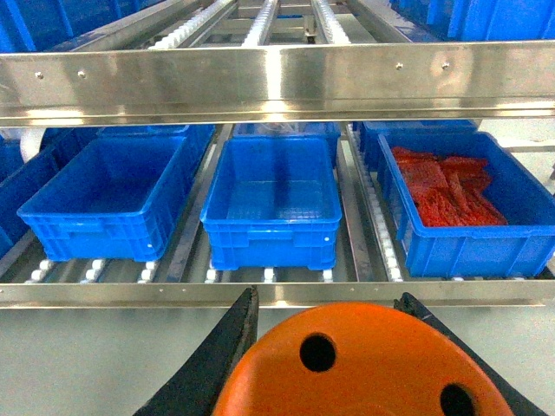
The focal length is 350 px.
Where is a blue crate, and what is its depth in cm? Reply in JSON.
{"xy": [290, 178], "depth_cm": 119.0}
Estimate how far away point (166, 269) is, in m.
0.924
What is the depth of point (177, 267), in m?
0.879
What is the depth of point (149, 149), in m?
1.179
